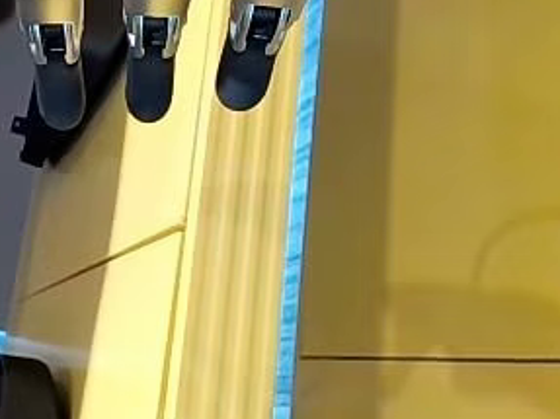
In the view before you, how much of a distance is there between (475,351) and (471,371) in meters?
0.011

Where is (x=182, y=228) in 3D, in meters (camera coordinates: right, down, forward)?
(-0.041, 0.008, 0.262)

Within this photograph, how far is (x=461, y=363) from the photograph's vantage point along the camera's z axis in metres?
0.399

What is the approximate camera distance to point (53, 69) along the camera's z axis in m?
0.161

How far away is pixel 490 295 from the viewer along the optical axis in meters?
0.395

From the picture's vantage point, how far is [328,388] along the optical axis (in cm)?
48.9

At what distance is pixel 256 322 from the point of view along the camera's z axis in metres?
0.243

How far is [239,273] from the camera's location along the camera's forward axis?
0.247m

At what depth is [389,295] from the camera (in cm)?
46.3

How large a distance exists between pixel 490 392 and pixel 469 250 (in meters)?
0.086

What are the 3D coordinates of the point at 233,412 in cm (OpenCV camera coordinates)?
(-1.8, 7.6, 23.3)

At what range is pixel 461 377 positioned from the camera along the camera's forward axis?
396mm

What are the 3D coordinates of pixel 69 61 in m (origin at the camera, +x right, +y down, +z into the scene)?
(-0.057, -0.041, 0.161)

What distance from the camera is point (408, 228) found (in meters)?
0.466
